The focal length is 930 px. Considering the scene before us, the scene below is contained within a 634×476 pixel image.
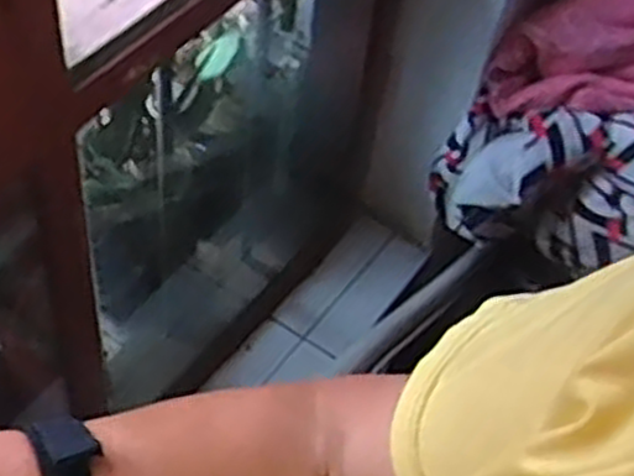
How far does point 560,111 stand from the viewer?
0.868m

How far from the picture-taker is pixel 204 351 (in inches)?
37.51

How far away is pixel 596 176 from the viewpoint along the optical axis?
88.3cm

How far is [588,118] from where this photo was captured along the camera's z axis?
2.864 ft

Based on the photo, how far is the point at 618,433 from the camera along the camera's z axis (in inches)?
10.68

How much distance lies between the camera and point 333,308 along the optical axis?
1.019 meters

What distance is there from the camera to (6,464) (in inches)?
15.22

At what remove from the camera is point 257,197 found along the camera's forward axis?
1077 mm

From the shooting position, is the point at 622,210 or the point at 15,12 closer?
the point at 15,12

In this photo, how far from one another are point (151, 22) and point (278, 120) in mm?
461

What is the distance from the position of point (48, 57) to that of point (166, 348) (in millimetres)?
497

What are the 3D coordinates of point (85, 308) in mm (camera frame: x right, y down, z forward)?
(-175, 53, 692)

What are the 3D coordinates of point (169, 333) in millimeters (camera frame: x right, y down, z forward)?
(-153, 99, 961)

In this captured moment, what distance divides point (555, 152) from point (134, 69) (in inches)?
17.57

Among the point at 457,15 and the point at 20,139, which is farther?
the point at 457,15

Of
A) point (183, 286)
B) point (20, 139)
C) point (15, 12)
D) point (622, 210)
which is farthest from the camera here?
point (183, 286)

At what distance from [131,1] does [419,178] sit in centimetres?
54.9

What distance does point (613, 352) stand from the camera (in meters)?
0.278

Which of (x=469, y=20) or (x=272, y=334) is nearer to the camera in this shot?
(x=469, y=20)

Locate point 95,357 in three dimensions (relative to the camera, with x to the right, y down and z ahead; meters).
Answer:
(-0.177, 0.096, 0.734)

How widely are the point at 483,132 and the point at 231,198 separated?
299mm

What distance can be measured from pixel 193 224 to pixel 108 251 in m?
0.185

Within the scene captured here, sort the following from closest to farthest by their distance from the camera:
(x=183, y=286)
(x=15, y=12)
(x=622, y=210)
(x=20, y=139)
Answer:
(x=15, y=12), (x=20, y=139), (x=622, y=210), (x=183, y=286)
